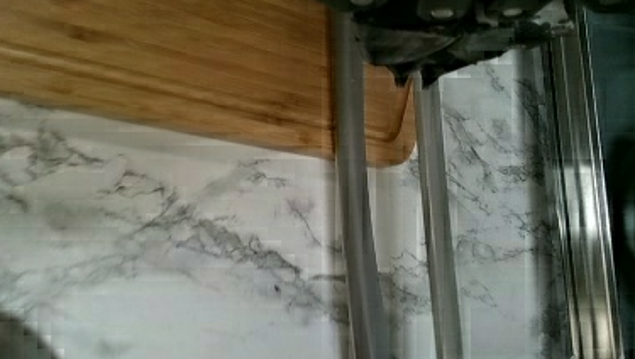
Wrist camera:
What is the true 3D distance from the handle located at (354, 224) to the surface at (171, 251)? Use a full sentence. The Euclidean distance from the handle located at (354, 224) to the surface at (171, 251) measures 10.4 cm.
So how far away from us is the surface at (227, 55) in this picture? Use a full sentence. The estimated depth of the surface at (227, 55) from the camera is 29.9 cm.
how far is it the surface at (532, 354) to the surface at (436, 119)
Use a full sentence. distance from the surface at (532, 354) to the surface at (436, 119) is roughly 22.4 cm
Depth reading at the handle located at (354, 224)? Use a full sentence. Looking through the camera, the handle located at (354, 224) is about 30.3 cm away.
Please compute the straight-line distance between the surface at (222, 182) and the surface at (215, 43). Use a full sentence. Going straight from the surface at (222, 182) to the surface at (215, 43) covers 8.0 cm.
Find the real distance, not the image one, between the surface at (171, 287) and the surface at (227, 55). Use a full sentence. The direct distance between the surface at (171, 287) and the surface at (227, 55) works out to 13.4 cm.
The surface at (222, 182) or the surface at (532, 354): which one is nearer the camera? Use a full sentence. Comparing how far the surface at (222, 182) and the surface at (532, 354) are from the camera, the nearer is the surface at (222, 182).
